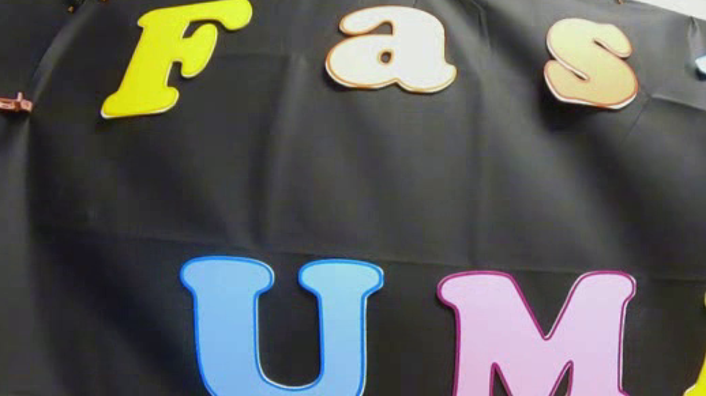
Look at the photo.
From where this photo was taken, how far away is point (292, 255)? about 70.2 cm
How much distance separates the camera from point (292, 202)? about 72.4 cm
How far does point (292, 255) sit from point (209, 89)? about 40.4 cm
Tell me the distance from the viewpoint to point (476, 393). about 62.7 cm
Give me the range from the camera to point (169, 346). about 68.6 cm
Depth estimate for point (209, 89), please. about 79.9 cm
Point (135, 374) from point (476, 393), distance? about 61.3 cm
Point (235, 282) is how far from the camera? about 69.5 cm
